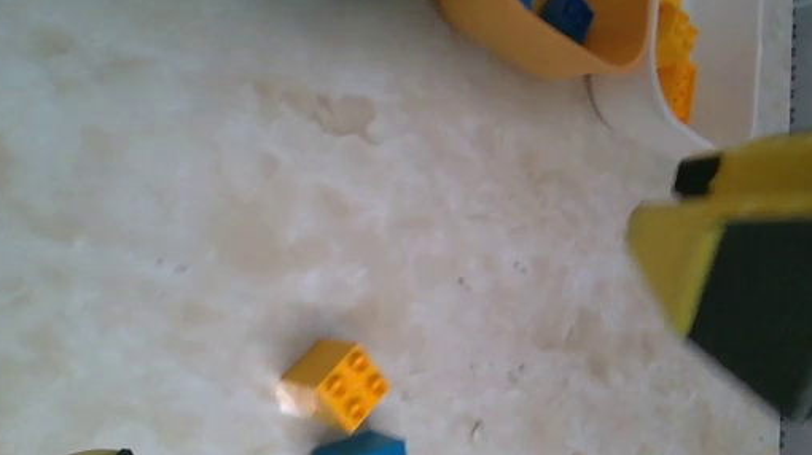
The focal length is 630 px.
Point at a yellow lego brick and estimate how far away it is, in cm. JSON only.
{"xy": [347, 385], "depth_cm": 30.4}
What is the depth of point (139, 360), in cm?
28.3
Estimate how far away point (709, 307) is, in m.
0.164
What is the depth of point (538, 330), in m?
0.450
